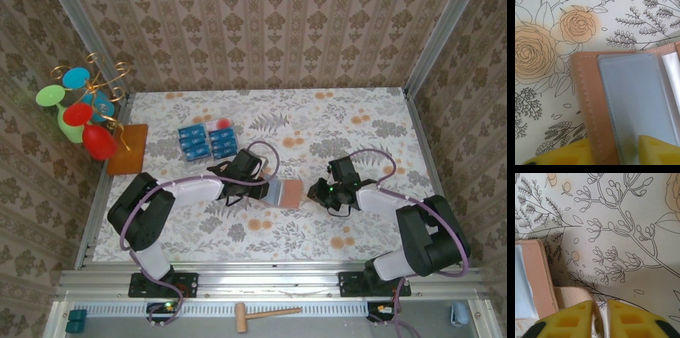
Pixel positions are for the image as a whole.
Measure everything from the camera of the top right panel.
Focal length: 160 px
(1) If I'm looking through this camera, how far away is the point at <519, 161>?
Solution: 11.1 centimeters
(2) Which is nearer to the camera, would you say: the point at <641, 18> or the point at <635, 152>?
Solution: The point at <635, 152>
(3) distance camera the point at <559, 130>
Solution: 11.7 centimeters
(4) Let me know the depth of the point at <673, 135>.
Solution: 11.6 centimeters
(5) Under 16 centimeters from the camera, the point at <614, 71>?
Solution: Yes
(6) i need the depth for the point at <640, 108>
Solution: 10.2 centimeters
(7) How far do you reckon the point at <635, 152> is from the point at <673, 135>?
Solution: 4.3 centimeters
(8) Find the real distance, not the image one, between the point at <640, 108> and the point at <519, 161>.
Solution: 8.9 centimeters
